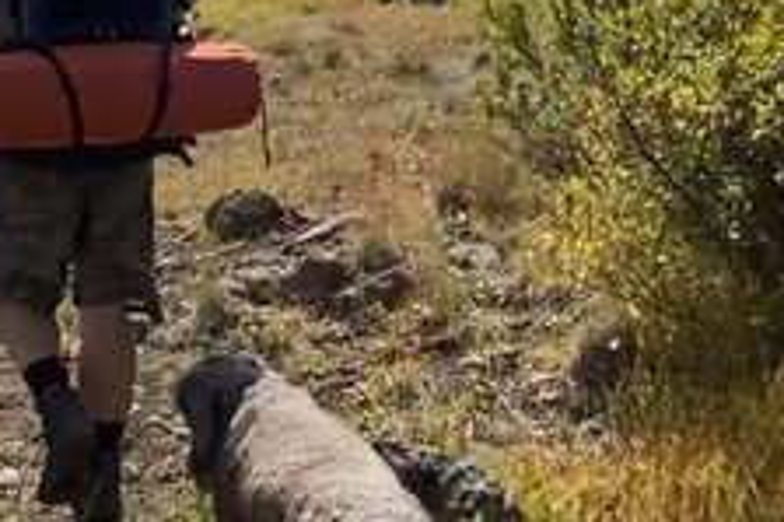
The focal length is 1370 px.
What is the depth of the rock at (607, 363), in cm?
539.1
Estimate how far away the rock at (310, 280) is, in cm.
684.8
